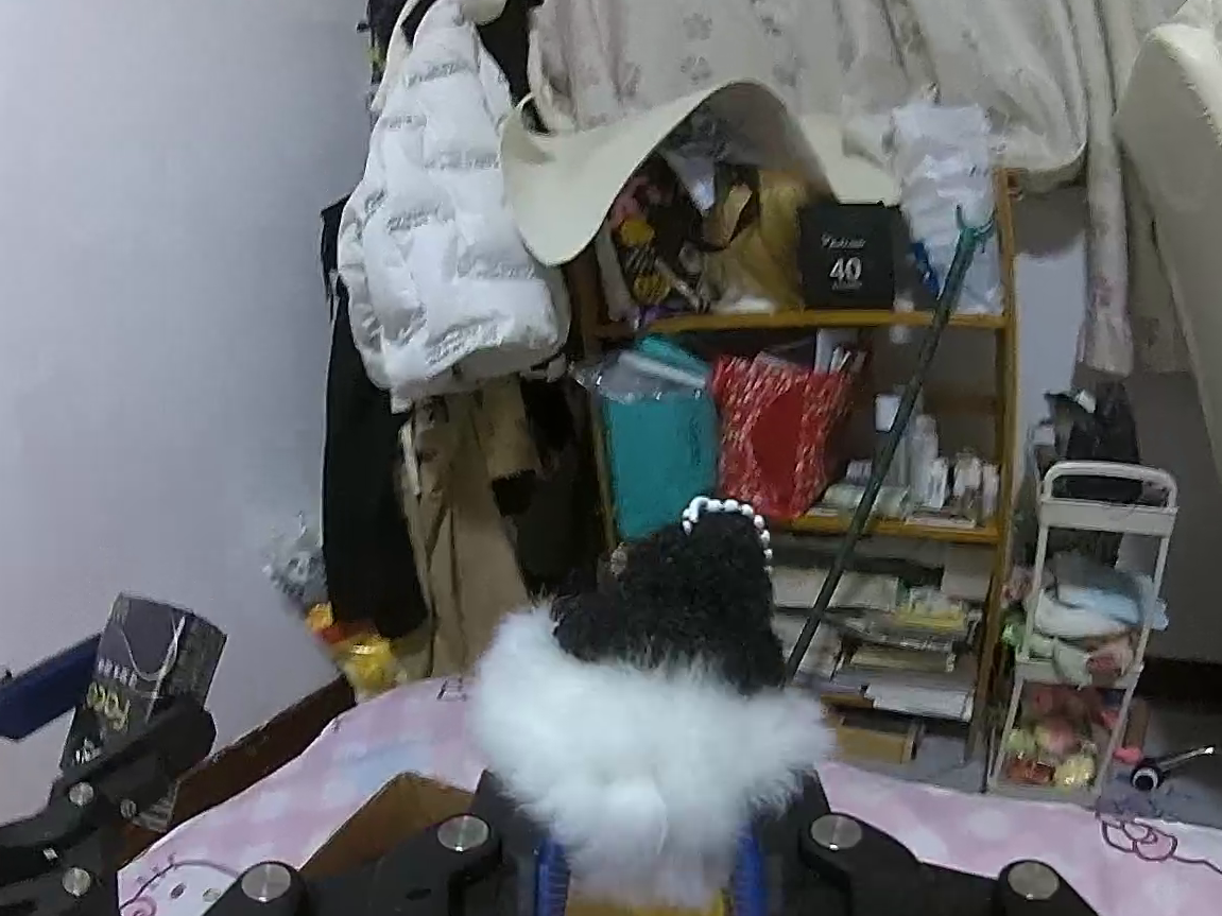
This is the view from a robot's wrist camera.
If the black-and-white plush toy stays put, which way does the white cart go to reach it, right or left? Return JSON. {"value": "left"}
quick depth q: does the white cart need to go farther from the cam or closer to the cam to get to the black-and-white plush toy? Return JSON. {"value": "closer"}
Toward the white cart in the image: is the black-and-white plush toy moved up or down? Return JSON. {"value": "up"}
Is the black-and-white plush toy too wide for a parallel gripper with a 27 mm stroke? Return JSON. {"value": true}
